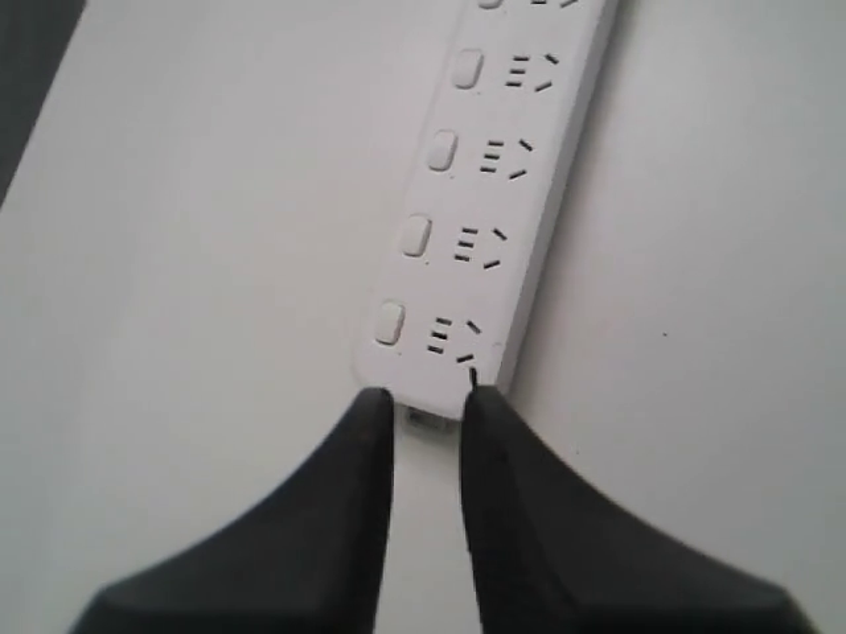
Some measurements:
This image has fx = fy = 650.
Distance between end-effector fingertips and the power strip at (451, 309)? Tell me briefly.
Estimated at 15.6 centimeters.

